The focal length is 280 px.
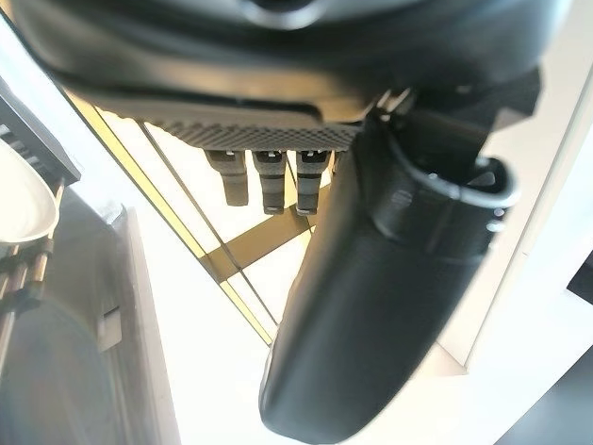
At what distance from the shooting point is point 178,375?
283mm

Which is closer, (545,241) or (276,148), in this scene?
(276,148)

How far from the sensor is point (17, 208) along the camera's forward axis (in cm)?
30.8

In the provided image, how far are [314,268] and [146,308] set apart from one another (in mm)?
327

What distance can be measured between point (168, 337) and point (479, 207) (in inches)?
13.50

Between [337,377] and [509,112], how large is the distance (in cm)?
6.4

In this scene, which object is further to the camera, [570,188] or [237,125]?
[570,188]

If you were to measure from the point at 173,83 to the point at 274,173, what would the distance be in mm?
91

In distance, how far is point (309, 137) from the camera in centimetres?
7.2

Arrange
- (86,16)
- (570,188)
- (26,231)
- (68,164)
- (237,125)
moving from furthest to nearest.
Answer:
(570,188), (68,164), (26,231), (237,125), (86,16)

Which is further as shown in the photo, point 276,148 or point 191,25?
point 276,148

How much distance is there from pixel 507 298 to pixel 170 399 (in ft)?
3.171

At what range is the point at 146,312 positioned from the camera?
1.056ft

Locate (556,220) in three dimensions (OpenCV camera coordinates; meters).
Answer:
(0.630, -0.006, 0.671)

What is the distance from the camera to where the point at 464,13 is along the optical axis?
0.043 m

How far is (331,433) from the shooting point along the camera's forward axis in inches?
2.77

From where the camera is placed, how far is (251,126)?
6.7 cm

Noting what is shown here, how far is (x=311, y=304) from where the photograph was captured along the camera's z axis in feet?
0.198

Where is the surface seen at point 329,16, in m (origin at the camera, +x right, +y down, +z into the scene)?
(0.005, -0.029, 0.042)

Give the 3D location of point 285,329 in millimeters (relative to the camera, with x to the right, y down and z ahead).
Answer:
(-3, 27, 72)

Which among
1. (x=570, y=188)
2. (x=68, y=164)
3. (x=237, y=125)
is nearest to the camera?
(x=237, y=125)

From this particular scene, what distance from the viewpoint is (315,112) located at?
5.8 cm
